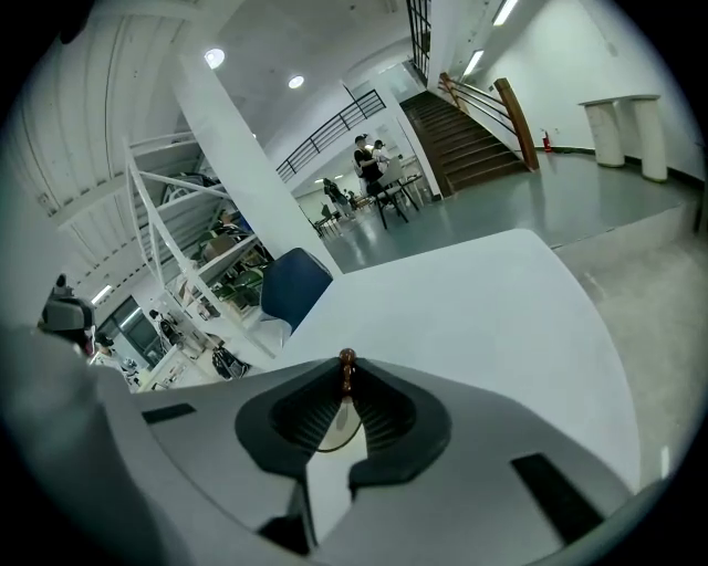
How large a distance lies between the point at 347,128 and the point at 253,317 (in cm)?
642.3

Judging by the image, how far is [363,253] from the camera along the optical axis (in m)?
2.01

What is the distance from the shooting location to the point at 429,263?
0.39 meters

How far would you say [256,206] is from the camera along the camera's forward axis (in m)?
0.89

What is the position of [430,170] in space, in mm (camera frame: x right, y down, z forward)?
(1087, -1547, 1986)

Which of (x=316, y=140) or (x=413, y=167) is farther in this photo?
(x=316, y=140)

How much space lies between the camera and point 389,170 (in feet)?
5.86

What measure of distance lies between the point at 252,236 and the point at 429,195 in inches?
95.15

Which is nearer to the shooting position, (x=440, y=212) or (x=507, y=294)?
(x=507, y=294)

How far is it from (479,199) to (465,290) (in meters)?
1.98

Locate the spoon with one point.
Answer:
(346,358)

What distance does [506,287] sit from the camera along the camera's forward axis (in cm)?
22.2

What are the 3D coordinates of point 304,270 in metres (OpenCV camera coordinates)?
(-0.258, -0.055, 0.863)

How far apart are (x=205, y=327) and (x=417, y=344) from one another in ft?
8.38

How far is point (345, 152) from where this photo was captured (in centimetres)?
495.9

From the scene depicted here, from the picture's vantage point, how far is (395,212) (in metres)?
2.75

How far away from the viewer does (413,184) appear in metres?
2.21

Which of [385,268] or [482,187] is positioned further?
[482,187]
